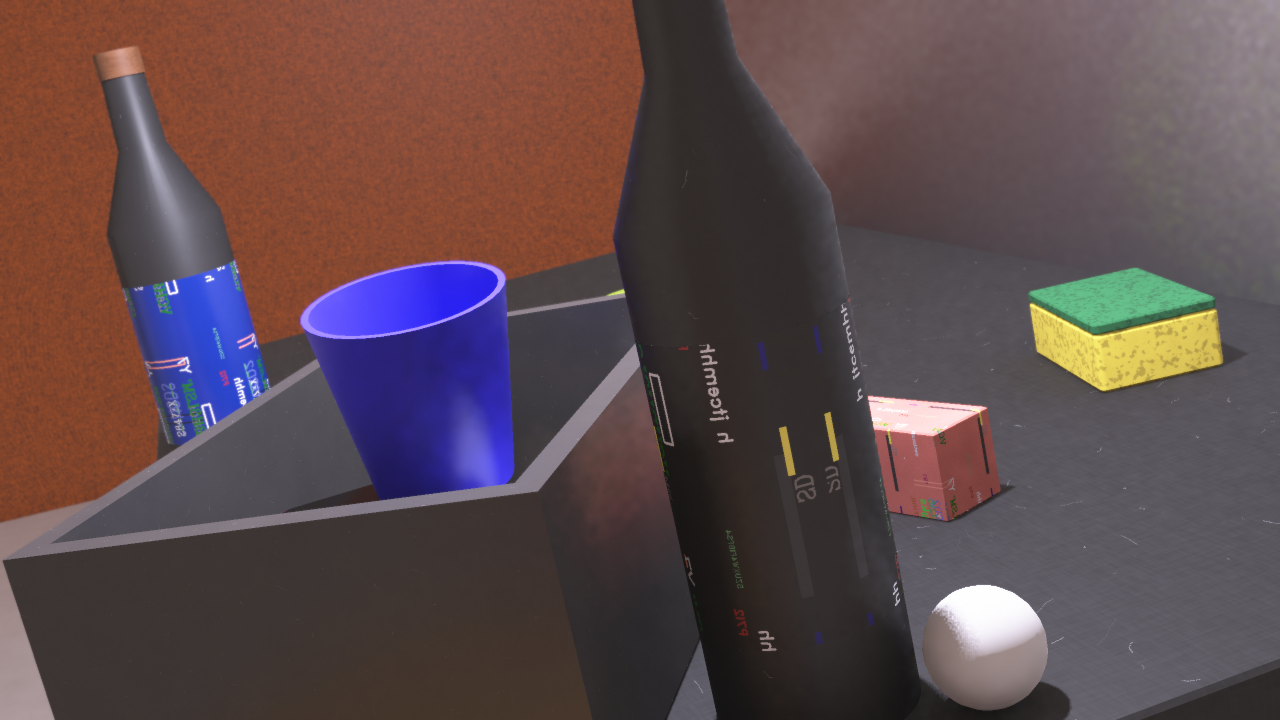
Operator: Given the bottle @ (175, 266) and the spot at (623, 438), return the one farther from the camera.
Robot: The bottle @ (175, 266).
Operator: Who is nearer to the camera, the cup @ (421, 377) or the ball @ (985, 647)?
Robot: The ball.
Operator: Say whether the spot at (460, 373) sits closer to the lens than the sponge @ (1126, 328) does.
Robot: Yep.
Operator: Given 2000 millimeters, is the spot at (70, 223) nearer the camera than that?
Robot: Nope.
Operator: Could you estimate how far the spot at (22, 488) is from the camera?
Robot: Approx. 3679 millimeters.
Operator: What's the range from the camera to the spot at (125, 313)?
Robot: Approx. 3631 millimeters.
